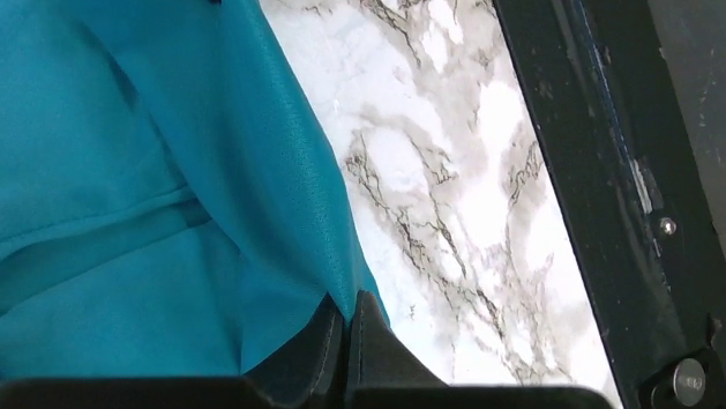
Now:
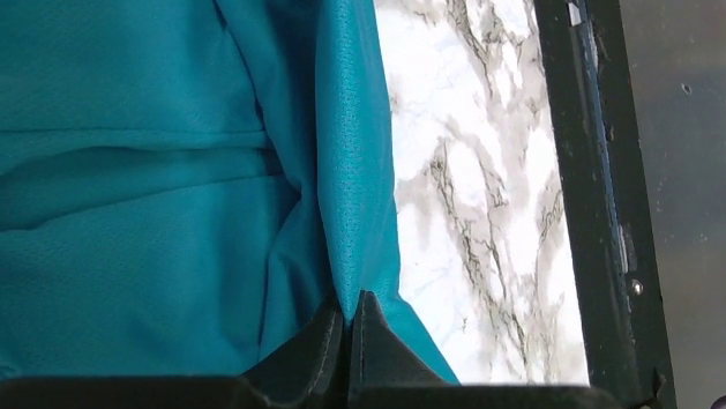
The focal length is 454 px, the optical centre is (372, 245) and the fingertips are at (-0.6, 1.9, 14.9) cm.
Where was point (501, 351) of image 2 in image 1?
[466, 330]
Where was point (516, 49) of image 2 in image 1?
[449, 0]
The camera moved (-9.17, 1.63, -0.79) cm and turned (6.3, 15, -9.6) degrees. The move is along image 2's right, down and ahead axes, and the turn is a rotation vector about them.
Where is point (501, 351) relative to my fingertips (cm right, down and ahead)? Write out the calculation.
In image 1: (466, 330)
Lens distortion: small
With the camera's turn undone = (466, 330) rotated by (-6.3, -15, 9.6) degrees = (327, 386)
Parallax in x = 327 - 501 = -174 px
Pixels from centre = 327 - 372 = -45 px
Depth = (focal length * move right - pixels from centre * move ahead) / parallax = (454 * (-9.17) - (-45) * (-0.79)) / (-174) = (-4163.18 - 35.55) / (-174) = -4198.73 / (-174) = 24.1 cm
Right of the camera = (x - centre x) * depth / focal length = (501 - 372) * 24.1 / 454 = 6.8 cm
Down from the camera = (y - centre y) * depth / focal length = (351 - 245) * 24.1 / 454 = 5.6 cm
From the fingertips = (right, down, depth) - fingertips = (6.8, 5.6, 24.1) - (-0.6, 1.9, 14.9) = (7.4, 3.7, 9.2) cm
Would the fingertips close on that exact spot? no
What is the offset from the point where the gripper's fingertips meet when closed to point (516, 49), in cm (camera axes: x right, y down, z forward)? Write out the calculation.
In image 1: (449, 0)
Lens distortion: small
With the camera's turn undone = (449, 0) rotated by (-6.3, -15, 9.6) degrees = (362, 70)
Parallax in x = 362 - 516 = -154 px
Pixels from centre = 362 - 372 = -10 px
Depth = (focal length * move right - pixels from centre * move ahead) / parallax = (454 * (-9.17) - (-10) * (-0.79)) / (-154) = (-4163.18 - 7.9) / (-154) = -4171.08 / (-154) = 27.1 cm
Right of the camera ≈ 8.7 cm
Down from the camera ≈ -11.9 cm
From the fingertips = (right, down, depth) - fingertips = (8.7, -11.9, 27.1) - (-0.6, 1.9, 14.9) = (9.3, -13.8, 12.2) cm
Would the fingertips close on that exact spot? no
